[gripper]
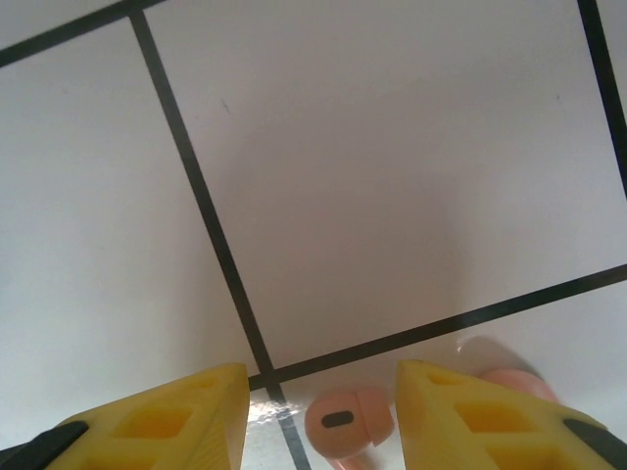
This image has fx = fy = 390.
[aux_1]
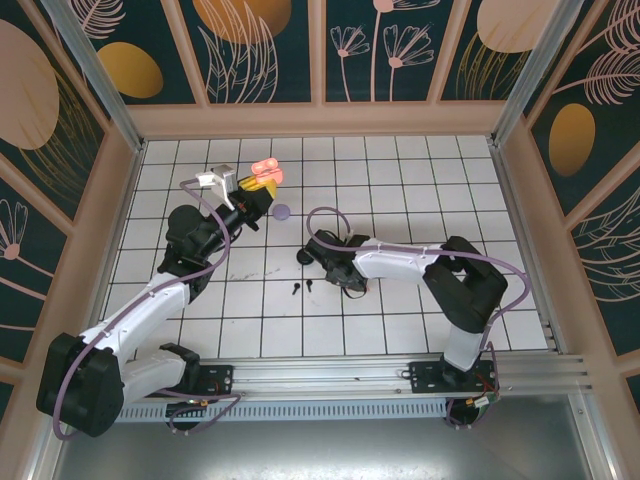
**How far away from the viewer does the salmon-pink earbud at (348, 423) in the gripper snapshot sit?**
9.1 centimeters

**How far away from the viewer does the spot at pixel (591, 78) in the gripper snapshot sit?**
8.9 centimeters

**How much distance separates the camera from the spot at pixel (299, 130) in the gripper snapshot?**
9.4 centimeters

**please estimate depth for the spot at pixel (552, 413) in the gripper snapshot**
6.4 centimeters

